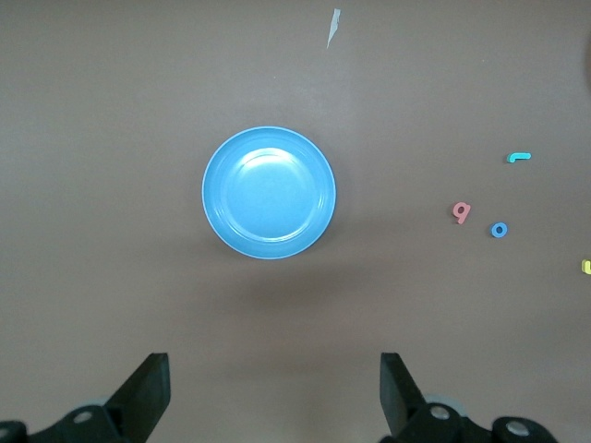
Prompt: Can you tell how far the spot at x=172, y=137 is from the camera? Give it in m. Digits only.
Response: 0.535

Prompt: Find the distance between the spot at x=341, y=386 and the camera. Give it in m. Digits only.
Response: 0.615

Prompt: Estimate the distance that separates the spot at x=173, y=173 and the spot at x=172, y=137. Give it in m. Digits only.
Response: 0.055

